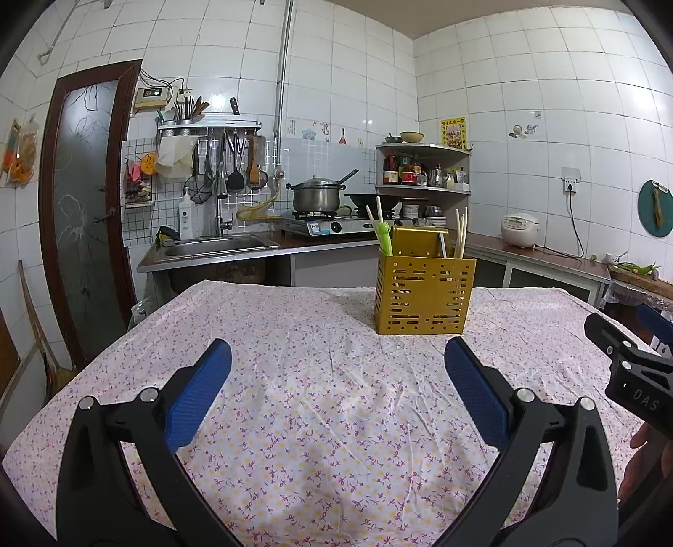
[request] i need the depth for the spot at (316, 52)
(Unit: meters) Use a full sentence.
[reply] Measured from the camera, the spot at (316, 52) is 1.4 metres away.
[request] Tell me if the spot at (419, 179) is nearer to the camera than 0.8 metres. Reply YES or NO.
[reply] NO
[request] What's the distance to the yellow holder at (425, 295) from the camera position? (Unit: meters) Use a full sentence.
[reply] Along the camera's viewing axis, the yellow holder at (425, 295) is 0.4 metres out.
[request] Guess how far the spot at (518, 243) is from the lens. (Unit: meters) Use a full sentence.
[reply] From where the picture was taken, the spot at (518, 243) is about 1.2 metres away.
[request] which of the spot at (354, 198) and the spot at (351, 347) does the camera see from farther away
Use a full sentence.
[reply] From the camera's viewpoint, the farther of the spot at (354, 198) and the spot at (351, 347) is the spot at (354, 198).
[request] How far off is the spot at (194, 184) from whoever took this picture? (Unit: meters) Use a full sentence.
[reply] Relative to the camera, the spot at (194, 184) sits at a depth of 1.2 metres.
